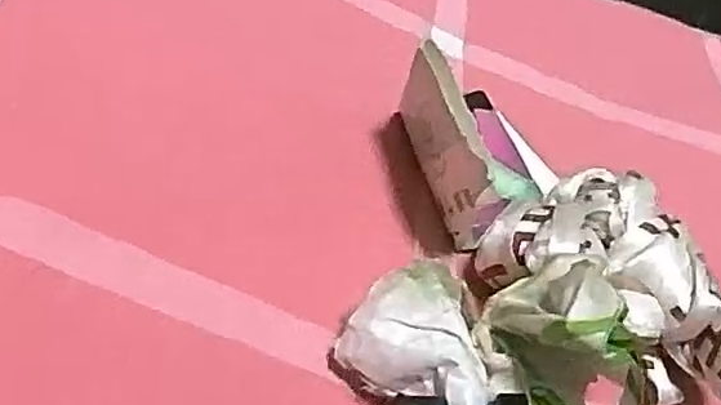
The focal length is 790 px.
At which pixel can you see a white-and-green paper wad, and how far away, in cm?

414,335, 13 cm

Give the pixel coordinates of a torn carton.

453,148

